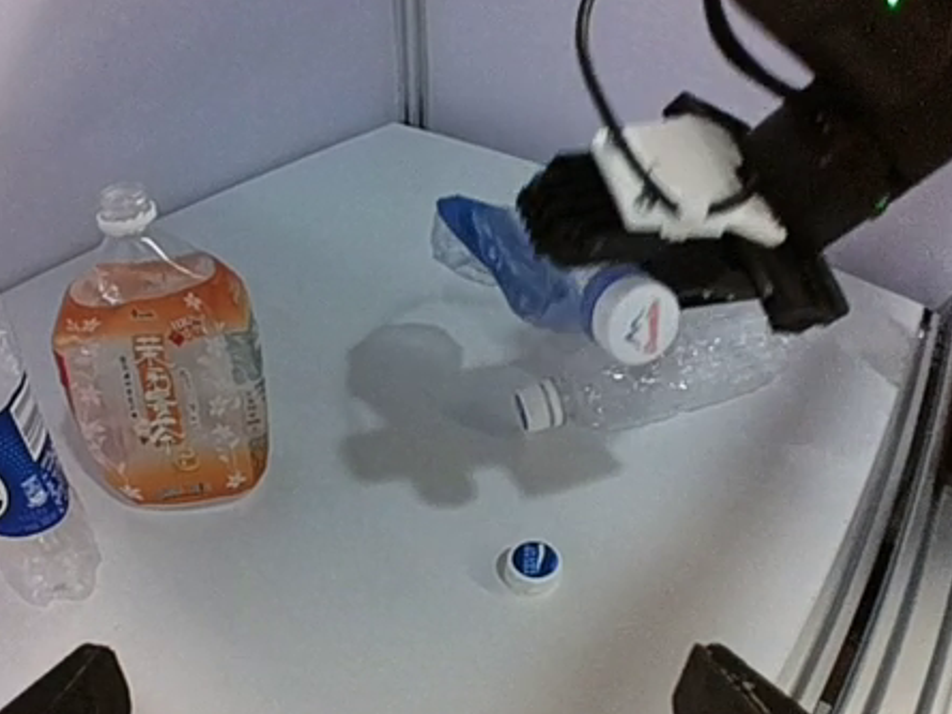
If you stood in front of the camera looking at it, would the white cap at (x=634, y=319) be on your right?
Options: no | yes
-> no
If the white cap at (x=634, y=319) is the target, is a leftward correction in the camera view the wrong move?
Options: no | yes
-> yes
